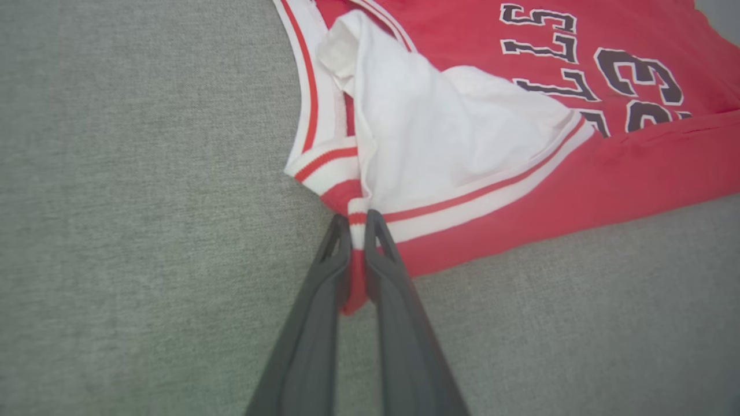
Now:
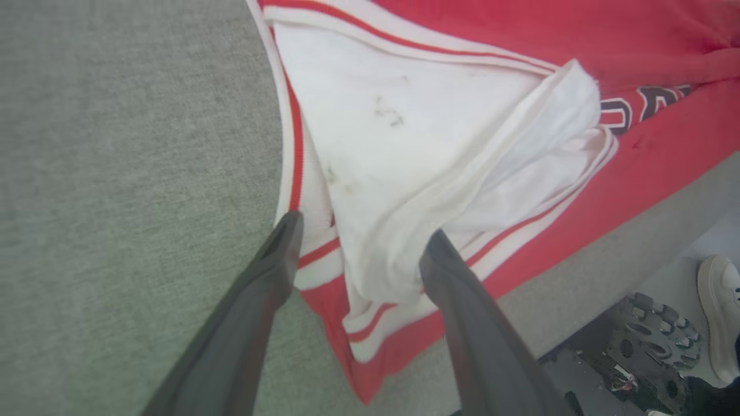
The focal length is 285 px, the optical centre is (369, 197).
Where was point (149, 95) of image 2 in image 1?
[242, 226]
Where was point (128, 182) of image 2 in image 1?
[213, 304]
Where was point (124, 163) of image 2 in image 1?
[212, 287]
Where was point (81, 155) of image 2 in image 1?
[179, 275]
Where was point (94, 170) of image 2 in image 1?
[187, 290]
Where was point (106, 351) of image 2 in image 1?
out of view
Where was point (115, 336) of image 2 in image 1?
out of view
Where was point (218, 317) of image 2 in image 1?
on the gripper
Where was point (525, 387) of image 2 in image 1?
on the gripper
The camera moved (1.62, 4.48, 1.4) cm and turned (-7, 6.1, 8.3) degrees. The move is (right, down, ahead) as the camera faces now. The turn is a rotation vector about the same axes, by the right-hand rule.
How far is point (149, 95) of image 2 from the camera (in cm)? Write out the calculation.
Match in image 1: (242, 226)
Lens distortion: small
Without the rotation = (242, 226) rotated by (7, -6.1, -8.3) degrees = (208, 213)
Parallax in y = 213 - 95 = 118 px
Pixels from centre = 213 - 197 = 16 px
Depth = (focal length * move down - pixels from centre * move ahead) / parallax = (285 * 4.48 - 16 * 1.4) / 118 = (1276.8 - 22.4) / 118 = 1254.4 / 118 = 10.6 cm
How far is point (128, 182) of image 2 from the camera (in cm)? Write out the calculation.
Match in image 1: (213, 304)
Lens distortion: too large to triangulate
Depth ~ 9.7 cm
